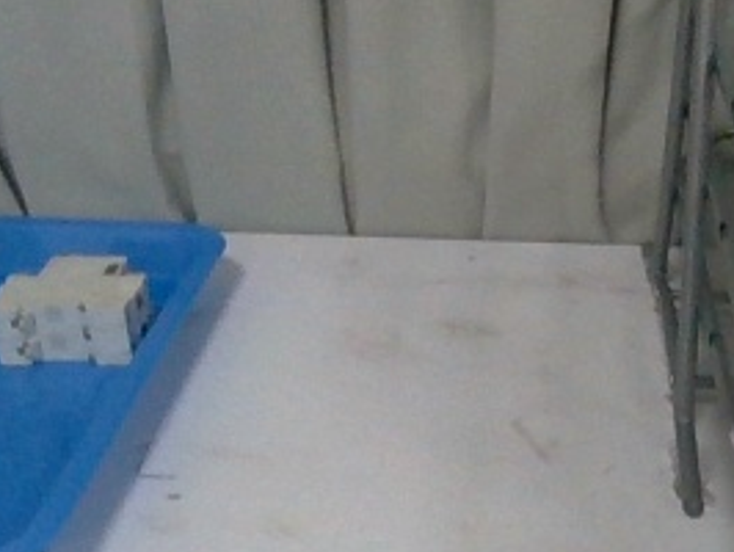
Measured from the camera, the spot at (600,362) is 61.6 cm away.
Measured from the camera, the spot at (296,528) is 50.4 cm away.
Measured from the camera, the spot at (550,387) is 59.5 cm away.
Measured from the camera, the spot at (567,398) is 58.3 cm away.
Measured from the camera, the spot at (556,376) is 60.4 cm away.
